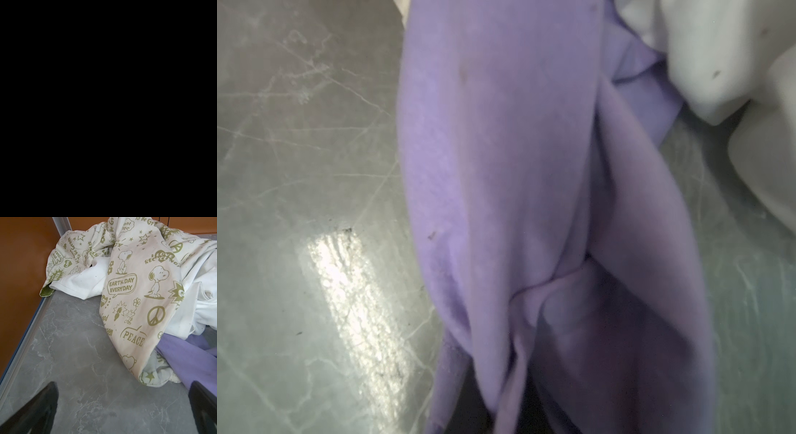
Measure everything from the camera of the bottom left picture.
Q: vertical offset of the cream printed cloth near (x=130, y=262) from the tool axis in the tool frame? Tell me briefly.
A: A correction of 2.0 in up.
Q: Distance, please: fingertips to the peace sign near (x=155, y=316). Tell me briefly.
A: 4.6 in in a straight line.
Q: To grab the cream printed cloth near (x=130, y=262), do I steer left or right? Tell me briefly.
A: right
